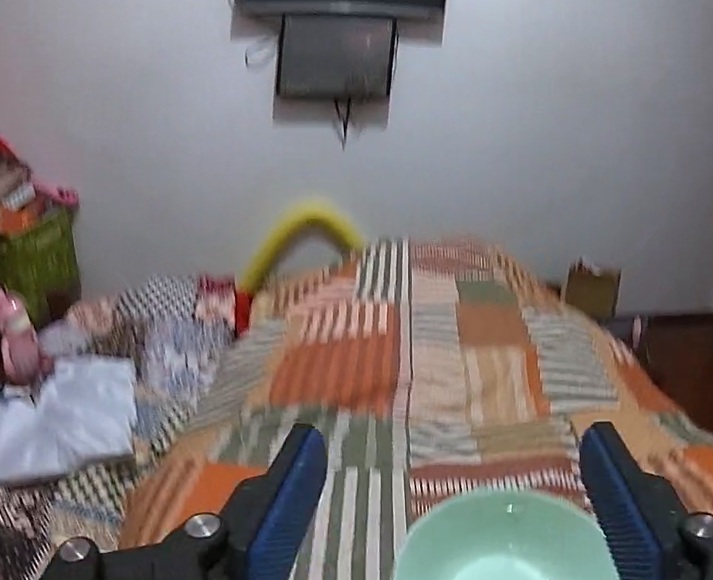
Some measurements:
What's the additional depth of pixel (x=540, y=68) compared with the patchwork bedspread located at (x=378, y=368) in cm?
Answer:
94.2 centimeters
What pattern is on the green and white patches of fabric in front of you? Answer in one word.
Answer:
Stripes
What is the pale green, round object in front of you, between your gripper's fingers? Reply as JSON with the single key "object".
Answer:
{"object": "bowl"}
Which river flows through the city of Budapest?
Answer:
The Danube flows through Budapest.
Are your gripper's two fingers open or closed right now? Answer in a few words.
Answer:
Open, spread apart
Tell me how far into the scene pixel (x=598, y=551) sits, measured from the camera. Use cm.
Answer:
24.4 centimeters
